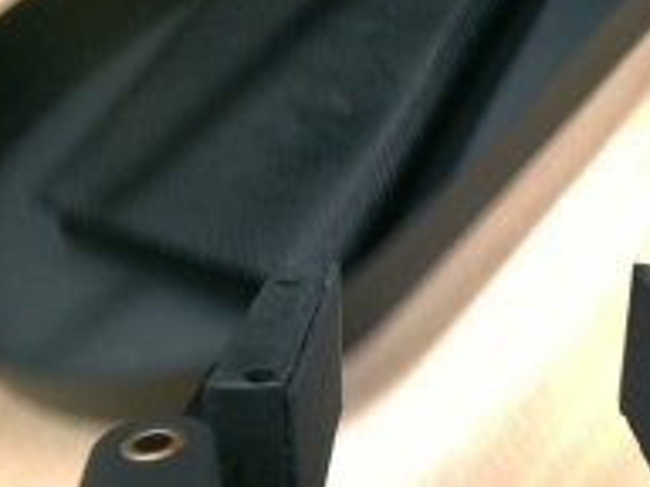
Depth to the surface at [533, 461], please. Approximately 16.0 cm.
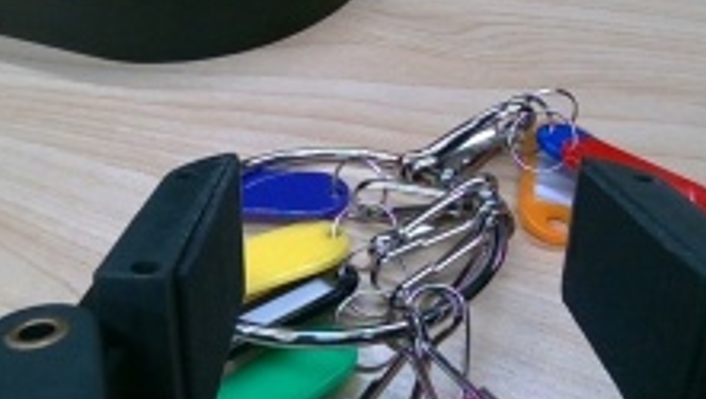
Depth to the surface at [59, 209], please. Approximately 20.3 cm.
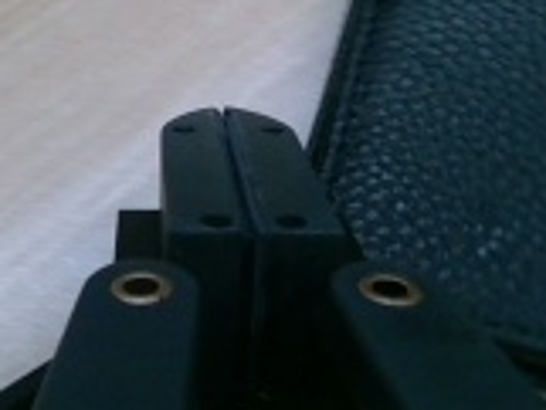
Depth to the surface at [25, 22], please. Approximately 14.2 cm.
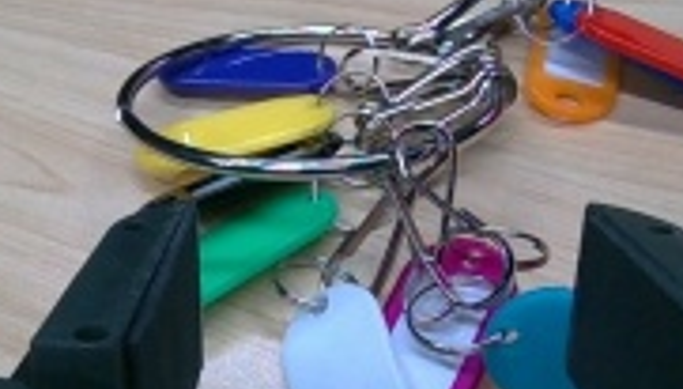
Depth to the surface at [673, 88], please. Approximately 20.2 cm.
